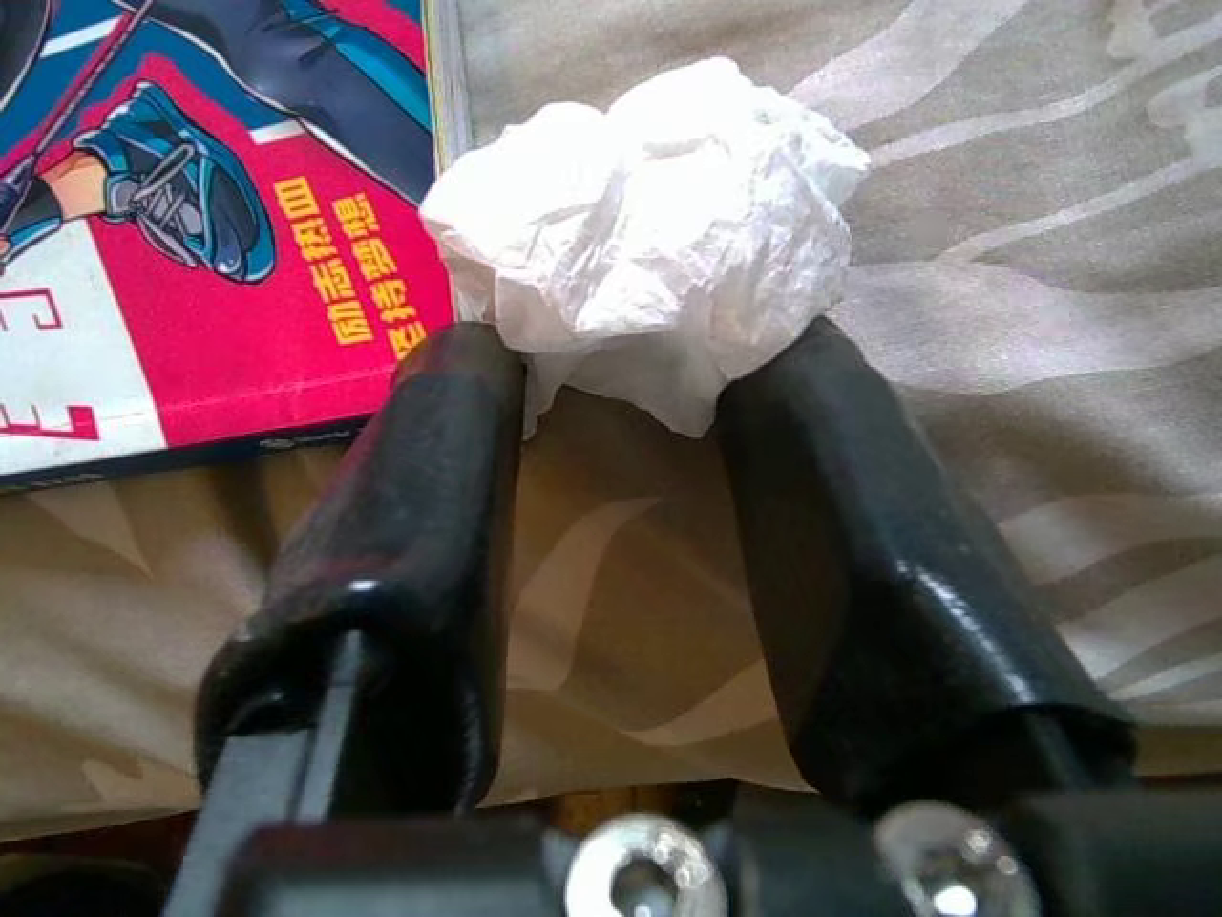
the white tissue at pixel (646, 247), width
The span of the white tissue at pixel (646, 247) from edge to edge is 1.8 inches.
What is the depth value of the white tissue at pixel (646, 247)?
The distance from the camera to the white tissue at pixel (646, 247) is 3.0 inches.
